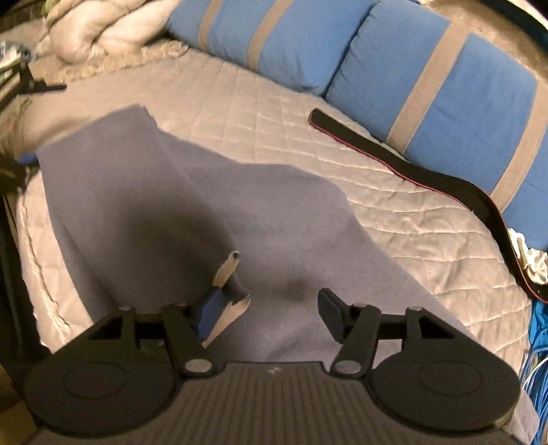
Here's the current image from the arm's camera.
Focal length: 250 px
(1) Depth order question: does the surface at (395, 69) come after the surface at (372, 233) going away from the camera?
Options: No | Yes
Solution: Yes
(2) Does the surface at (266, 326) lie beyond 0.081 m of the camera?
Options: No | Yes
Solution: Yes
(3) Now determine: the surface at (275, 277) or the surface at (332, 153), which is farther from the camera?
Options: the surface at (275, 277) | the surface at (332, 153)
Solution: the surface at (332, 153)
